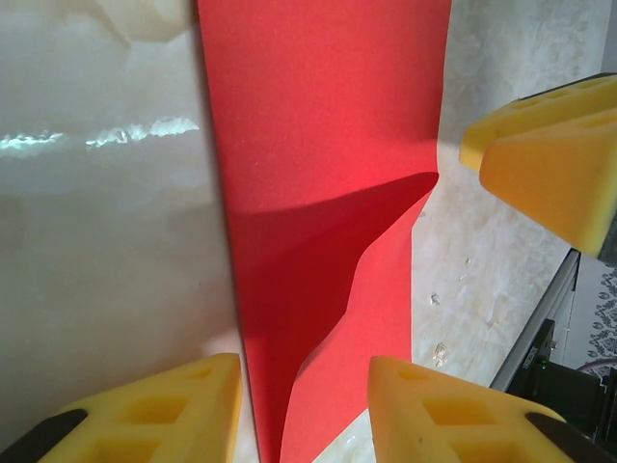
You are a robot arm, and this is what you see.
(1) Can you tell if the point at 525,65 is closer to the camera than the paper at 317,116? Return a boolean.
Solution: False
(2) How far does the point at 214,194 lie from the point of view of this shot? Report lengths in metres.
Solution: It's about 0.090 m away.
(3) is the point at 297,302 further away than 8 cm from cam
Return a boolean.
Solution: True
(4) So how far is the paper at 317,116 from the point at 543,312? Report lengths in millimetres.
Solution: About 484 mm apart.
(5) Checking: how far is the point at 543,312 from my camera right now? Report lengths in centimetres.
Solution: Looks like 47.0 cm.
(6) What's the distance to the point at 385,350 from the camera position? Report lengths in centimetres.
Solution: The depth is 16.9 cm.
